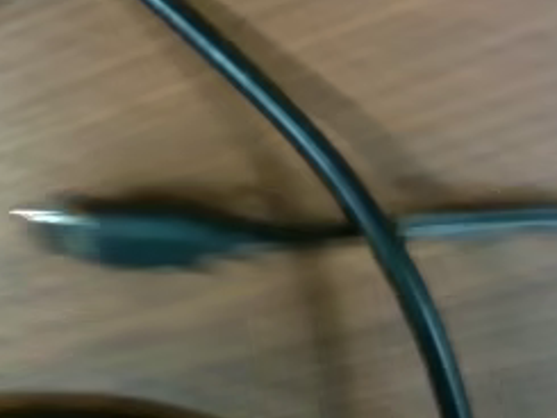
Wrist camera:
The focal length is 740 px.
Q: Please report the distance between the lens and pixel (489, 223). Answer in a sentence.
A: The distance from the camera to pixel (489, 223) is 100 millimeters.
Q: Let me know the depth of pixel (323, 57). Answer in a sentence.
A: From the lens, pixel (323, 57) is about 95 millimeters away.
Q: distance camera pixel (292, 266)
Answer in a sentence.
A: The camera sees pixel (292, 266) at a depth of 100 millimeters.
Q: If you stretched a string from pixel (107, 235) straight to pixel (474, 287), how long would it be? Answer in a sentence.
A: The distance from pixel (107, 235) to pixel (474, 287) is 47 millimeters.
